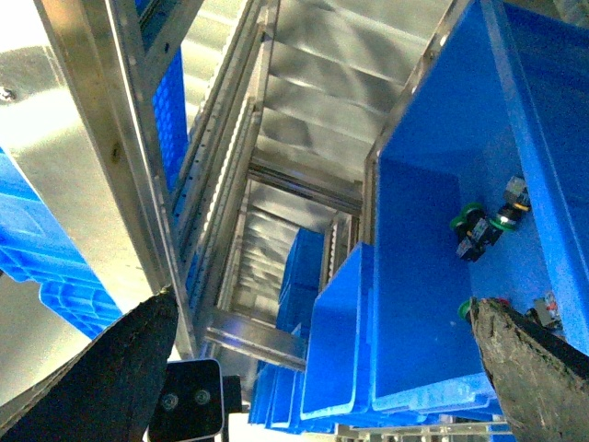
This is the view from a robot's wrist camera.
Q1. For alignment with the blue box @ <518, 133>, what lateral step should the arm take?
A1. 7.4 inches right

